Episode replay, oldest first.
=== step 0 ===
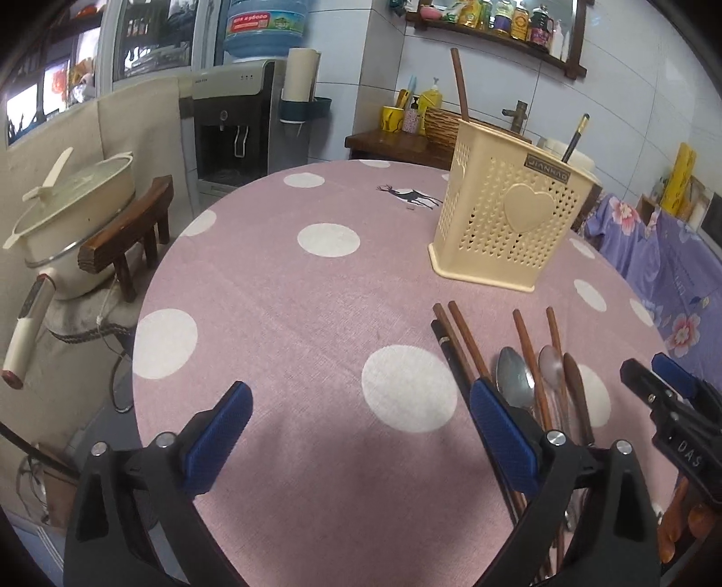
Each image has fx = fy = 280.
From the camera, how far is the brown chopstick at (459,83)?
Close to 19.2 cm.

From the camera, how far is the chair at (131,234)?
Its depth is about 27.4 cm.

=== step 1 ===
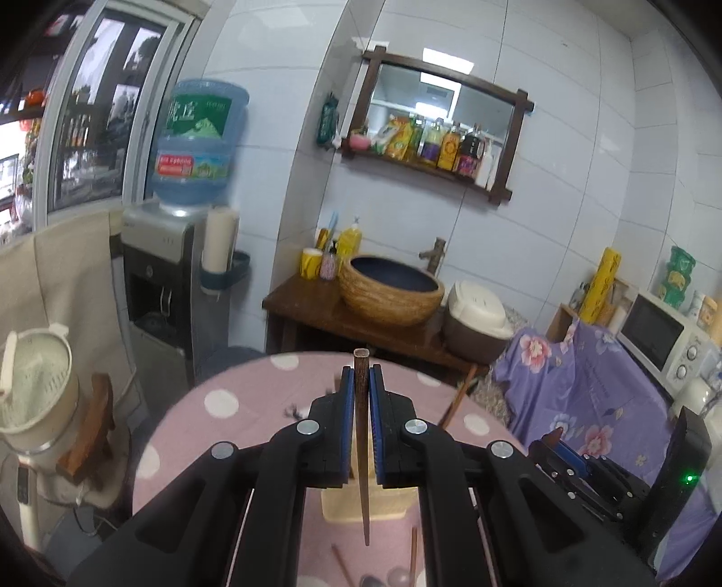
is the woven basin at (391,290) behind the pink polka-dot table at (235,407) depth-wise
Yes

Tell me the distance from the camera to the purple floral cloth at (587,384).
I'd estimate 79.0 cm.

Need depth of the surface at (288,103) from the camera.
Its depth is about 67.9 cm.

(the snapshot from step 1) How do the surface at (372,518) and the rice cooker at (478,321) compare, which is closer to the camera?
The surface at (372,518) is nearer.

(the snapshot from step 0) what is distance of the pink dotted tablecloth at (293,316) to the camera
21.6 cm.

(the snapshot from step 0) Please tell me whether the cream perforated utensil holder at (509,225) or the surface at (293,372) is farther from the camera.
That would be the cream perforated utensil holder at (509,225).

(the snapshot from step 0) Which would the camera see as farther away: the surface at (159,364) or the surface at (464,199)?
It's the surface at (464,199).

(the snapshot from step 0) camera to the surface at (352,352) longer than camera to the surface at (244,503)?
Yes

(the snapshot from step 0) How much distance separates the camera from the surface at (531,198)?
The camera is 20.4 cm from the surface at (531,198).

